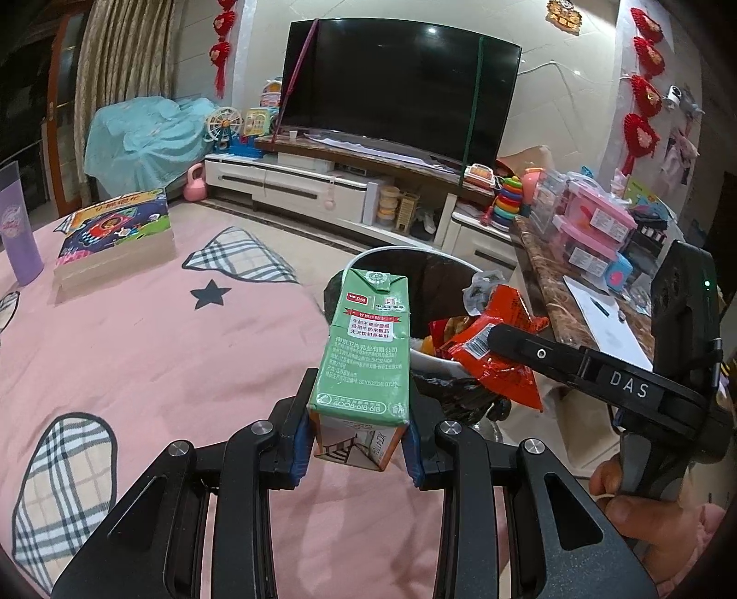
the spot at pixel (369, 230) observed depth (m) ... 1.335
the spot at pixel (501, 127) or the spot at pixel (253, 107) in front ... spot at pixel (501, 127)
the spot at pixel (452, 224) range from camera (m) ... 1.149
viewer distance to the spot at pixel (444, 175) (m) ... 1.117
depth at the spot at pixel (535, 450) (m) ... 0.061
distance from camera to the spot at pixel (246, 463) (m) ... 0.062
